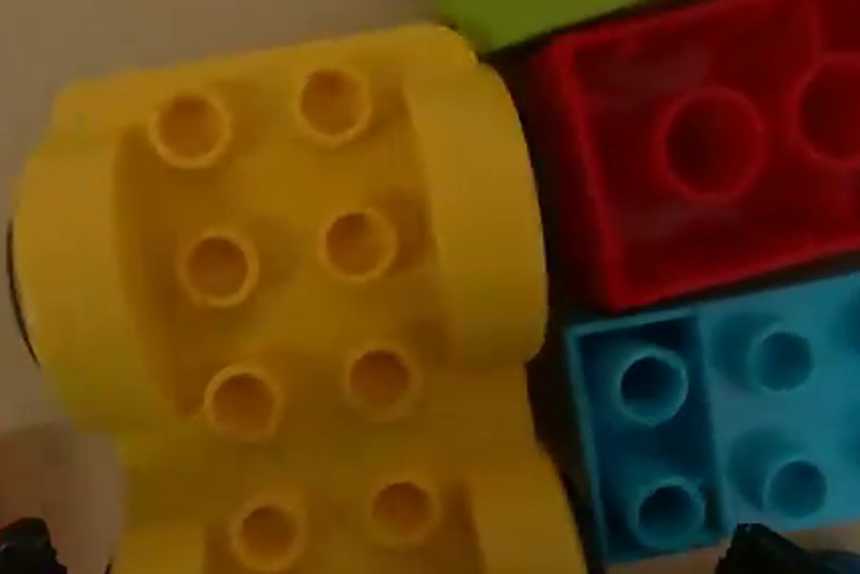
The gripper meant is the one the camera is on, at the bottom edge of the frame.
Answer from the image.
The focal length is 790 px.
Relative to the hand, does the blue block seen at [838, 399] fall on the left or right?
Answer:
Confirmed: right.
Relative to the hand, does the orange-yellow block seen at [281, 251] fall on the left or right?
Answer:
Confirmed: left.
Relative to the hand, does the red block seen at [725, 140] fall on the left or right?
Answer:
Confirmed: right.
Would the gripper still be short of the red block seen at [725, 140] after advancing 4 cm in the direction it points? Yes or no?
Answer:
No
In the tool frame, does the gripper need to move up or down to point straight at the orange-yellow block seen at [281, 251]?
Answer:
Go up.
